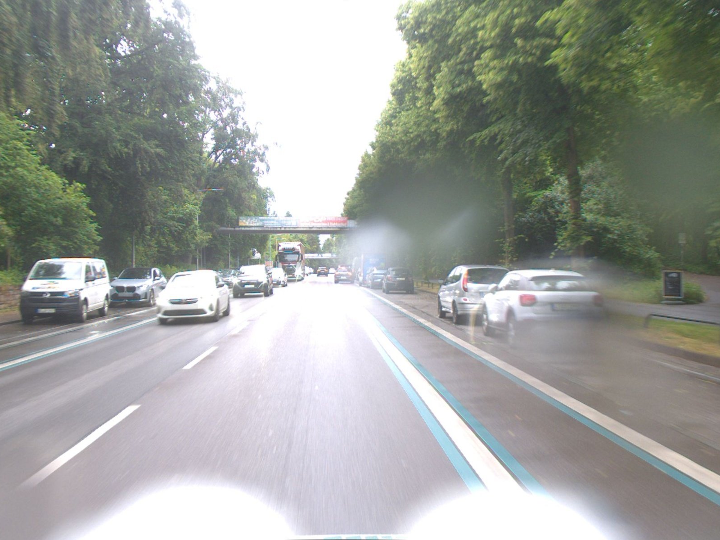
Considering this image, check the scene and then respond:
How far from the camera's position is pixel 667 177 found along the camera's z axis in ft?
121

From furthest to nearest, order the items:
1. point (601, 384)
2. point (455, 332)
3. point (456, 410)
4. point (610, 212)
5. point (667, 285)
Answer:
point (610, 212)
point (667, 285)
point (455, 332)
point (601, 384)
point (456, 410)

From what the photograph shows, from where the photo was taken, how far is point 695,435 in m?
7.07

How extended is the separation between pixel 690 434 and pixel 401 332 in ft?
35.2

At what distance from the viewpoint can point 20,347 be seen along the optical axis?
613 inches

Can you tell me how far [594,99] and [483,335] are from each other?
6679 millimetres

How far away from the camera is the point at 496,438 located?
6775 mm

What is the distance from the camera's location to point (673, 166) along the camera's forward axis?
36395 millimetres

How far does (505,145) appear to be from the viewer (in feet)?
77.6

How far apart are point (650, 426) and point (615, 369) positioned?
436 centimetres

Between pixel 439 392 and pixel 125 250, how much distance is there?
1514 inches

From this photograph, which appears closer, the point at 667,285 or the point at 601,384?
the point at 601,384

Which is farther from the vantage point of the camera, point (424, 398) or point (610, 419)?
point (424, 398)

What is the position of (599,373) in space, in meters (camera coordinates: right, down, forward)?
(3.61, 1.48, 11.07)

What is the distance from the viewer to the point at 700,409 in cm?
829

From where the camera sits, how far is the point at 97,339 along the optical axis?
55.7ft

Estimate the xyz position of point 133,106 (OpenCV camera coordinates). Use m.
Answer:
(-12.40, -8.49, 39.42)

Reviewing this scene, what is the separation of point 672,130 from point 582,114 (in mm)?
19521

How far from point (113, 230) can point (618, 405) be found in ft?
116

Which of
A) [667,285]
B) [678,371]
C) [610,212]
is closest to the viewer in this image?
[678,371]

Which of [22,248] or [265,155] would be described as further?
[265,155]

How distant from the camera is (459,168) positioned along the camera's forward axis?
102ft

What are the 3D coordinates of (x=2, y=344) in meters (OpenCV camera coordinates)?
(-8.07, 1.61, 16.22)
